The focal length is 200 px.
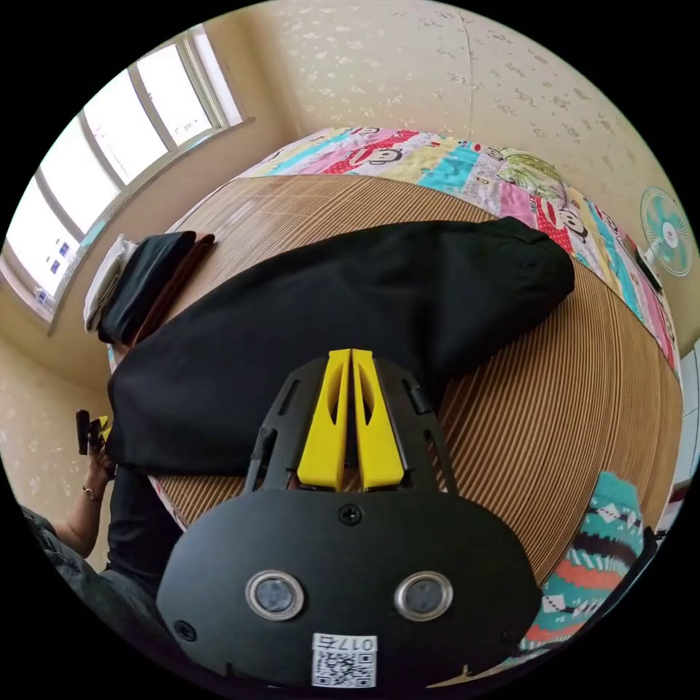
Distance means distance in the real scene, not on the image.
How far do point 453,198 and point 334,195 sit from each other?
0.294 m

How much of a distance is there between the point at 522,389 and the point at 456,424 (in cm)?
10.8

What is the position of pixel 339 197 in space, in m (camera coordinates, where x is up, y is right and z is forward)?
(0.385, -0.023, 0.402)

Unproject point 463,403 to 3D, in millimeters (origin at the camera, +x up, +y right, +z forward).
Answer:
(-53, 134, 212)

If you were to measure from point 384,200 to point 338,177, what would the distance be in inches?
8.82

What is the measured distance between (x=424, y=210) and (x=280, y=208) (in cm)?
36.0

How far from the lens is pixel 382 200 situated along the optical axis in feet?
1.229

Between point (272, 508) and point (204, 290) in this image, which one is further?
point (204, 290)

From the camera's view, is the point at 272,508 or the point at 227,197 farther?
the point at 227,197

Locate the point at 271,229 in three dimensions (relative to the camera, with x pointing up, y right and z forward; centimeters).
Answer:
(29.7, -17.9, 39.7)

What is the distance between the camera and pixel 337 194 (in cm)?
41.1

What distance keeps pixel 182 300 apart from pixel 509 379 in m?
0.629

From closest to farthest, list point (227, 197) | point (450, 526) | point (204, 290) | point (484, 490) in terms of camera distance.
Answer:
1. point (450, 526)
2. point (484, 490)
3. point (204, 290)
4. point (227, 197)

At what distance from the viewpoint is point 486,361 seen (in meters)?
0.224

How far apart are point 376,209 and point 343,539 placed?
487 mm

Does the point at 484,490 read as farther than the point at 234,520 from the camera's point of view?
Yes

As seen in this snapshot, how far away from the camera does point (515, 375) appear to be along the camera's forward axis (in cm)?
21.2

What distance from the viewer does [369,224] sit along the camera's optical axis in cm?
34.2

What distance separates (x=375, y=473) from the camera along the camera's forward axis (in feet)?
0.198

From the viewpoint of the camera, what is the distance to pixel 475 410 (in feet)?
0.678

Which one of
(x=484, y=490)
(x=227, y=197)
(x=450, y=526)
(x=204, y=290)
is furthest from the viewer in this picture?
(x=227, y=197)

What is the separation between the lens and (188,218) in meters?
0.596

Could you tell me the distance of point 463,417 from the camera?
0.207m
